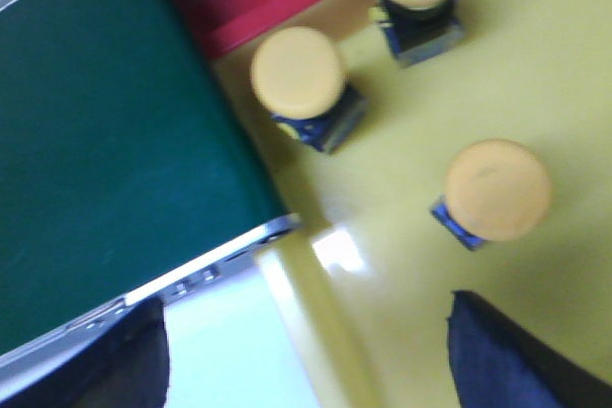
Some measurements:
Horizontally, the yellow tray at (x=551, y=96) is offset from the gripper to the right.
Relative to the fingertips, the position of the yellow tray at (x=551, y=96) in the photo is higher.
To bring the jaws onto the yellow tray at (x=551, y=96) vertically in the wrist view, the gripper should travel 2.9cm up.
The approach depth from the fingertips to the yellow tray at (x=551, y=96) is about 16.1cm.
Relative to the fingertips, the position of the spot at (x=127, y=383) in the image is lower.
